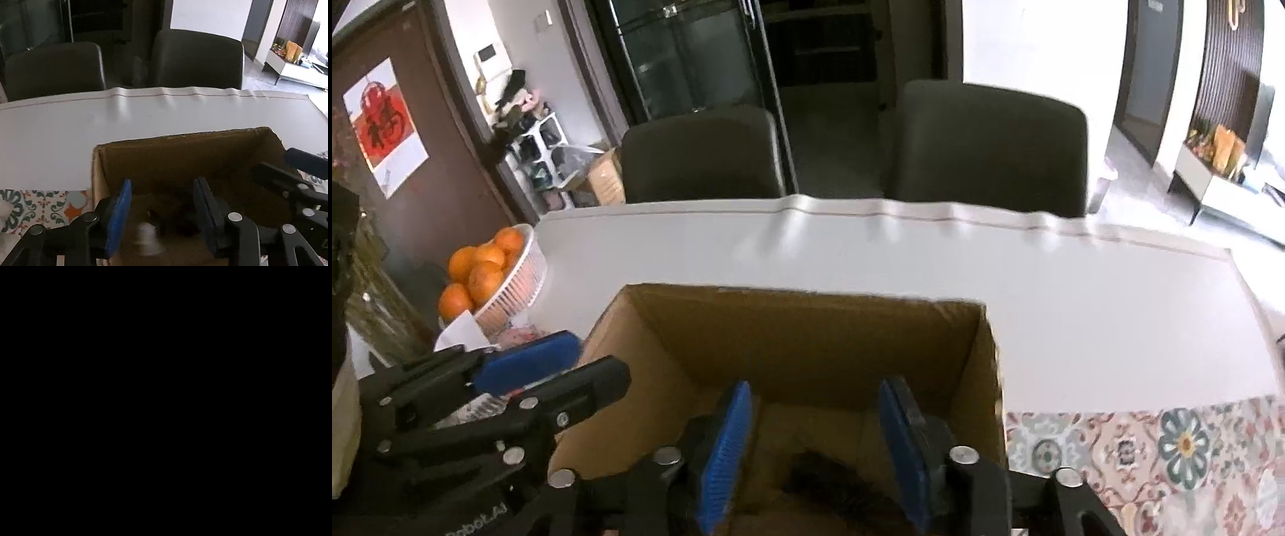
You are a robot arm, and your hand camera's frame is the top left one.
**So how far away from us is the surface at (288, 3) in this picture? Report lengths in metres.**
Around 1.649 metres.

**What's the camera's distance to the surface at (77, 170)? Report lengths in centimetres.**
I'd estimate 33.4 centimetres.

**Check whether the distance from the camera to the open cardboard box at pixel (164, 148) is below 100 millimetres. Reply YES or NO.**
NO

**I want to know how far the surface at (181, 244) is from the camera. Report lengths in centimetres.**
25.3 centimetres, roughly.

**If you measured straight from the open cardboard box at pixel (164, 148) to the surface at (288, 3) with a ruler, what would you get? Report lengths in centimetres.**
Looks like 286.4 centimetres.

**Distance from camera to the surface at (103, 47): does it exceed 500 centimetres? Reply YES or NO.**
NO

